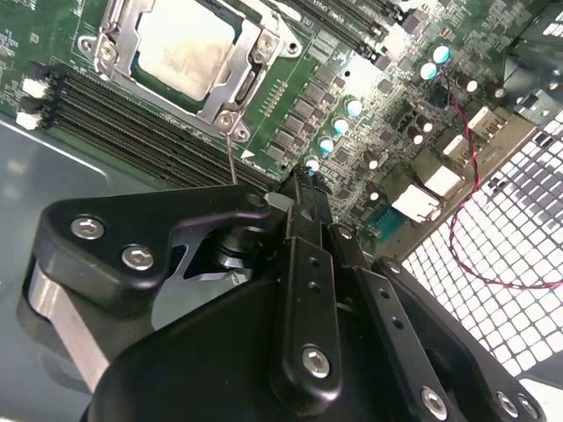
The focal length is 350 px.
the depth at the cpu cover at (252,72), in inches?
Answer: 7 in.
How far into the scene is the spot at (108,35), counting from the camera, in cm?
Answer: 18 cm.
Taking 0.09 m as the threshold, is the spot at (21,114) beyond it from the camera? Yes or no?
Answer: Yes.
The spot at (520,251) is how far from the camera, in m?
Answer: 0.14 m.
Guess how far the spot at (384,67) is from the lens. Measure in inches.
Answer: 7 in.
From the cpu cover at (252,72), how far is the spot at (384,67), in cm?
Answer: 7 cm.
